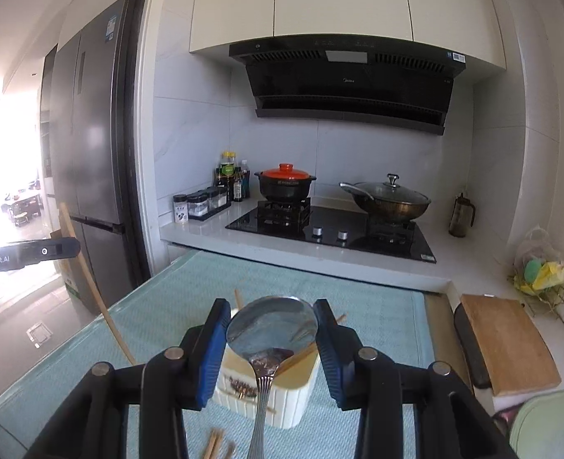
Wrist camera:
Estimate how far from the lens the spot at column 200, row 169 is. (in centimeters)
Somewhere near 110.9 centimeters.

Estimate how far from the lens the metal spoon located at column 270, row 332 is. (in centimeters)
Somewhere near 9.9 centimeters.

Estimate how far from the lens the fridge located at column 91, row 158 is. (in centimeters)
Somewhere near 86.2 centimeters.

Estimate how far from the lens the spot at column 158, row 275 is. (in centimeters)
Somewhere near 69.6 centimeters.

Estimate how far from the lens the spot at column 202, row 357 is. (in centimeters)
Somewhere near 7.4 centimeters.

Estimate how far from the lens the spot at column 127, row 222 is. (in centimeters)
Somewhere near 86.6 centimeters.

